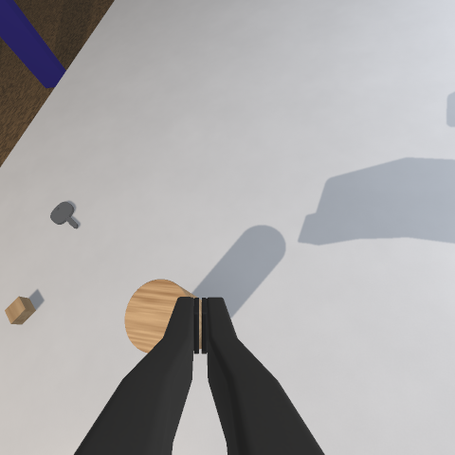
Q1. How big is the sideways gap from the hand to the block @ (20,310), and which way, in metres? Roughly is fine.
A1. left: 0.17

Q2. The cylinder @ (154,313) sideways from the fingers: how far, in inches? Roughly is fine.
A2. left: 1

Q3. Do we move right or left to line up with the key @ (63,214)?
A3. left

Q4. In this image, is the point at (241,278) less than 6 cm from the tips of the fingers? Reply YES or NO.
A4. NO.

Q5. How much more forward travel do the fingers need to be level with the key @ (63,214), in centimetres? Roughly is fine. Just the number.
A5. 18

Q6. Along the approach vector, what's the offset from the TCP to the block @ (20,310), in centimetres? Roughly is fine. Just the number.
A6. 11

